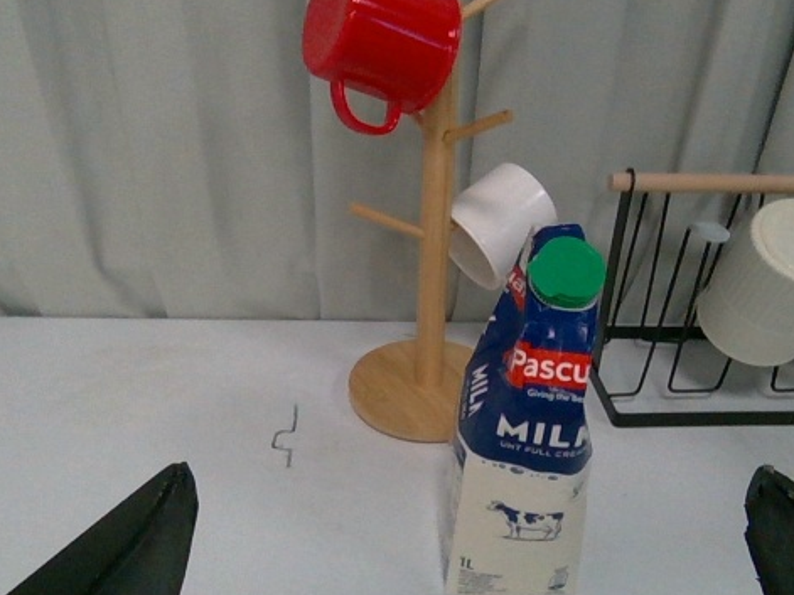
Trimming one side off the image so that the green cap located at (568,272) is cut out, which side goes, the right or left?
Right
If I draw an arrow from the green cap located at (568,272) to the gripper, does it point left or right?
Left
